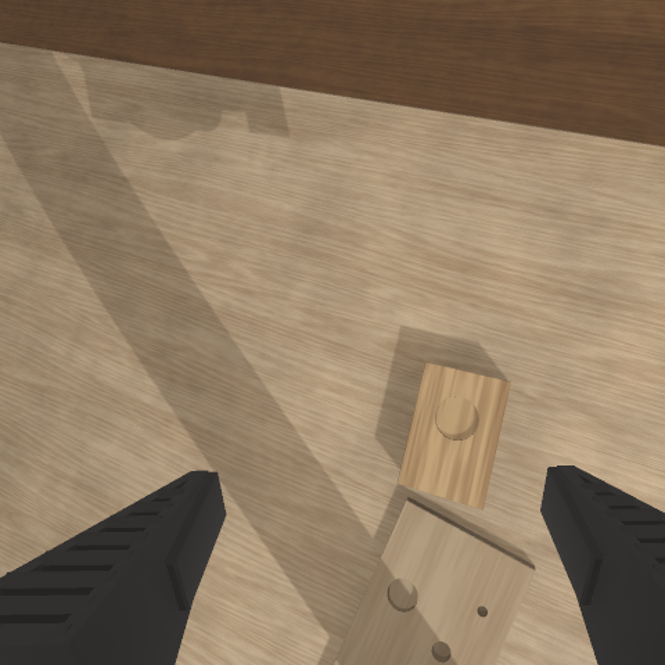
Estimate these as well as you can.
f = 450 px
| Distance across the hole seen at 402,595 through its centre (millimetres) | 20 |
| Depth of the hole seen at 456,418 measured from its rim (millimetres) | 3 |
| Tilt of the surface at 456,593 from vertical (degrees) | 90 |
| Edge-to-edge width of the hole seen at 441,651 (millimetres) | 12 |
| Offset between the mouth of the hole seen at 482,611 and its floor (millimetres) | 8 |
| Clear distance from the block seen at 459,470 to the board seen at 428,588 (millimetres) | 12 |
